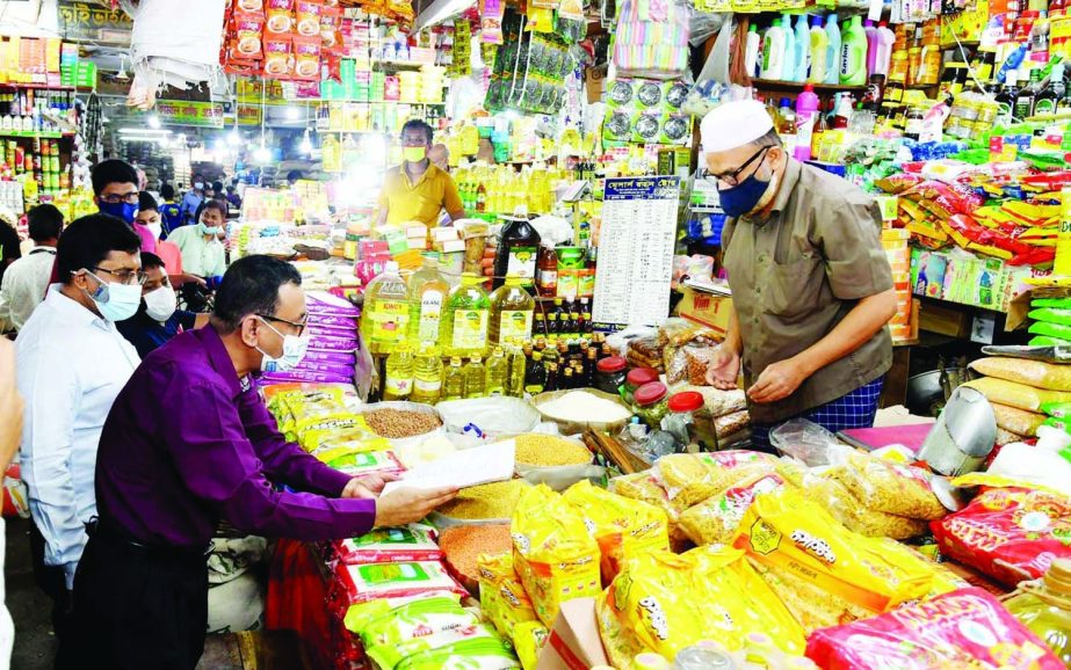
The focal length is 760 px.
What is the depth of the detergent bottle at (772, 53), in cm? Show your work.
Opposite edges: (777, 19), (770, 80)
Actual size ≈ 38.0 cm
Size in the image = √((777 - 770)² + (80 - 19)²) = 61 px
Distance = focal length · actual size / size in the image = 760 · 38.0 / 61 = 473.4 cm
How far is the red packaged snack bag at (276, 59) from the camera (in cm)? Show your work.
Opposite edges: (278, 39), (278, 79)
Actual size ≈ 28.7 cm
Size in the image = 79 - 39 = 40 px
Distance = focal length · actual size / size in the image = 760 · 28.7 / 40 = 545.3 cm
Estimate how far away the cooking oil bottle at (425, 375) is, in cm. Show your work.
Opposite edges: (431, 347), (427, 403)
Actual size ≈ 25.5 cm
Size in the image = √((431 - 427)² + (403 - 347)²) = 56 px
Distance = focal length · actual size / size in the image = 760 · 25.5 / 56 = 346.1 cm
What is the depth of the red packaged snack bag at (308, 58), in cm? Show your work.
Opposite edges: (307, 37), (307, 81)
Actual size ≈ 32.4 cm
Size in the image = 81 - 37 = 44 px
Distance = focal length · actual size / size in the image = 760 · 32.4 / 44 = 559.6 cm
